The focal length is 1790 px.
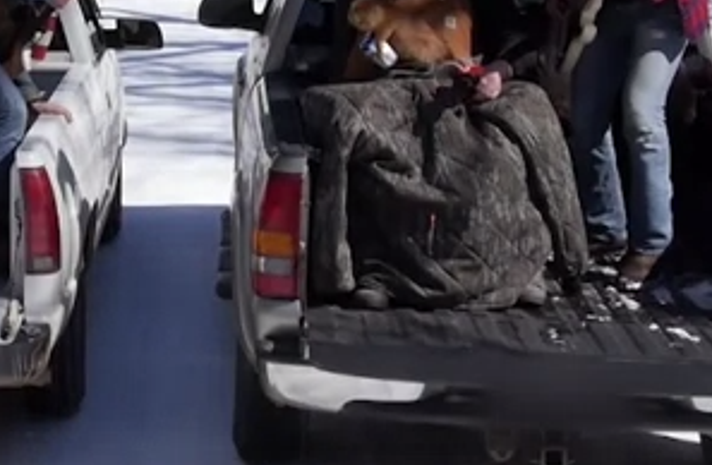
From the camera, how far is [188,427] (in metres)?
5.79

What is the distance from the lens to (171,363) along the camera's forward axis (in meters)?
6.43

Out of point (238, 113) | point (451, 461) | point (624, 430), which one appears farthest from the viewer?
point (238, 113)

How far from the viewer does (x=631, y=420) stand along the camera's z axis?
4.75 m

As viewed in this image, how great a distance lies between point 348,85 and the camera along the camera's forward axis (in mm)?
5496

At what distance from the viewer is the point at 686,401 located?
4.74 metres

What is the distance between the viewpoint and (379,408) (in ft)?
15.6

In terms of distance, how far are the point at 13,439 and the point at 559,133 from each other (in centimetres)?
195

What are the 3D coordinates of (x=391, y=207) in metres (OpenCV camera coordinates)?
(0.10, -0.07, 5.15)

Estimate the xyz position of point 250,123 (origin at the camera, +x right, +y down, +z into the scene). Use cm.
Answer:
(-35, -36, 596)

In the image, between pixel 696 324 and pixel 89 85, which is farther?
pixel 89 85

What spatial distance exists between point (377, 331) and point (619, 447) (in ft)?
4.33

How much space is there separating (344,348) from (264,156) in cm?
66

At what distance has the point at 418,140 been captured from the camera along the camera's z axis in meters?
5.22

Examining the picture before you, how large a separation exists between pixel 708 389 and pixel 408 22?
1714 mm

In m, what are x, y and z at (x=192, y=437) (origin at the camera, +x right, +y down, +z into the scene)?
(-0.52, 0.65, 5.71)

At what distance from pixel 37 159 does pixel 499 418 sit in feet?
4.89

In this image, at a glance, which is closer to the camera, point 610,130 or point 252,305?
point 252,305

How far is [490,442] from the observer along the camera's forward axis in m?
4.86

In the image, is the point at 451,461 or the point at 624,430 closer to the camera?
the point at 624,430

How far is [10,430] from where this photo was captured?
5.72 meters

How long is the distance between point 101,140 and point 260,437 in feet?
5.88

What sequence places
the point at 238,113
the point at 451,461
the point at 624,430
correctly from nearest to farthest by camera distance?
1. the point at 624,430
2. the point at 451,461
3. the point at 238,113
